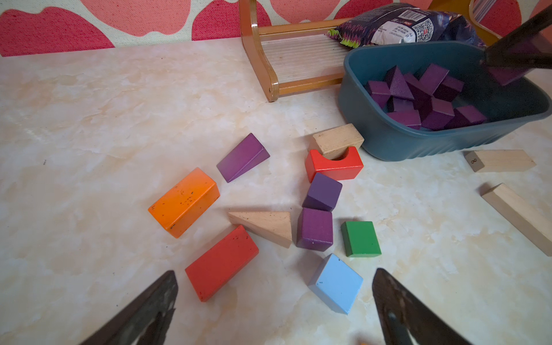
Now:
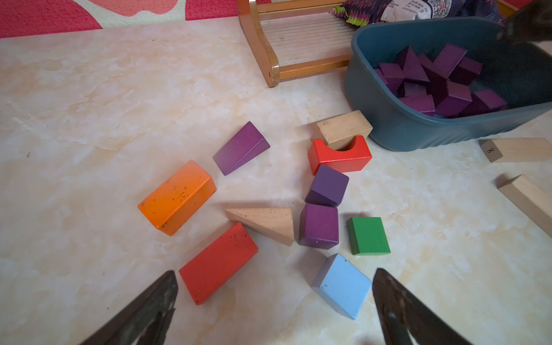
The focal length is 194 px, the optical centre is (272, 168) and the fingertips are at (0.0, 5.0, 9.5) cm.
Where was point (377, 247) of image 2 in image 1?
[369, 249]
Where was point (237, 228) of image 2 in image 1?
[239, 230]
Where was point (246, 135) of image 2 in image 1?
[247, 146]
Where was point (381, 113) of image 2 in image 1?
[372, 126]
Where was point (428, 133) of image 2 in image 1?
[415, 145]
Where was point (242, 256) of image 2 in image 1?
[243, 257]
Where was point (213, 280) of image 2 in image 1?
[217, 279]
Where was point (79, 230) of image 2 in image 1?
[91, 232]
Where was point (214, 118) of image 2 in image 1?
[218, 130]
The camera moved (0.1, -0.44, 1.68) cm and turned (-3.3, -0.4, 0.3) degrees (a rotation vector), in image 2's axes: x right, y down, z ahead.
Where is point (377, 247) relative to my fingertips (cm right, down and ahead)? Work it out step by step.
Same point in image 1: (369, 249)
Lens distortion: small
With the camera's turn undone = (369, 249) rotated by (3.3, 0.4, -0.3) degrees = (369, 236)
Disparity in y = 236 − 247 = -11 px
Pixels from centre = 236 − 168 = 68 px
Depth = (focal length × move down − pixels from centre × move ahead) / disparity = (194 × (-0.44) − 68 × 1.68) / (-11) = (-85.36 − 114.24) / (-11) = -199.6 / (-11) = 18.1 cm
Right of the camera ≈ 9.9 cm
Down from the camera ≈ 6.9 cm
From the fingertips = (right, down, depth) − fingertips = (9.9, 6.9, 18.1) − (0.0, 5.0, 9.5) = (9.9, 1.9, 8.6) cm
Is that point where the fingertips would close? no
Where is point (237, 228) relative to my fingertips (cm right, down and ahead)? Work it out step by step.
Same point in image 1: (239, 230)
Lens distortion: small
With the camera's turn undone = (239, 230) rotated by (3.3, 0.4, -0.3) degrees = (241, 218)
Disparity in y = 218 − 228 = -10 px
Pixels from centre = 218 − 168 = 50 px
Depth = (focal length × move down − pixels from centre × move ahead) / disparity = (194 × (-0.44) − 50 × 1.68) / (-10) = (-85.36 − 84) / (-10) = -169.36 / (-10) = 16.9 cm
Right of the camera ≈ -3.0 cm
Down from the camera ≈ 4.9 cm
From the fingertips = (right, down, depth) − fingertips = (-3.0, 4.9, 16.9) − (0.0, 5.0, 9.5) = (-3.0, -0.1, 7.4) cm
Is that point where the fingertips would close? no
